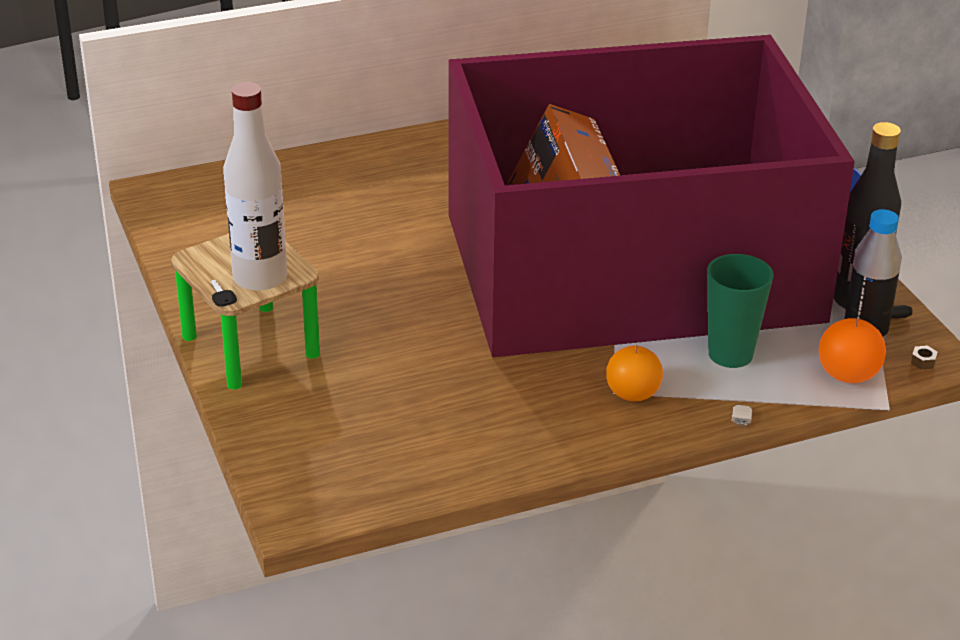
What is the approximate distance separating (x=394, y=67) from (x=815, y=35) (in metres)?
1.587

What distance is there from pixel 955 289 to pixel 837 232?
5.181 feet

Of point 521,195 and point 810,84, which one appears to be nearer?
point 521,195

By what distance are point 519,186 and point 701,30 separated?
73.0 centimetres

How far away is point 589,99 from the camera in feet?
7.257

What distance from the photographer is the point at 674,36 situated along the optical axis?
2545 mm

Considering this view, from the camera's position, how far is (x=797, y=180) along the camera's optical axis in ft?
6.506

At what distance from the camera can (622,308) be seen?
2.044 metres

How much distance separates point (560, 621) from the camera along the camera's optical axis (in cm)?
280.0

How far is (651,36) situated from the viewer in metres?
2.531

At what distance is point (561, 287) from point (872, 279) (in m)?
0.346

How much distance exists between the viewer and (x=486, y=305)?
2055mm

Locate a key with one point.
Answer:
(222,296)

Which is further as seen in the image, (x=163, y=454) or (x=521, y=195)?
(x=163, y=454)

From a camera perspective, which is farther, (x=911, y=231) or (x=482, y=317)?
(x=911, y=231)

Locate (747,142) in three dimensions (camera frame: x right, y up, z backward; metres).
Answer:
(0.338, 0.224, -2.291)

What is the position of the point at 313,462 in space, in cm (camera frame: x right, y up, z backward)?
(-17.5, -15.0, -190.6)

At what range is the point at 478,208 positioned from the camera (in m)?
2.043
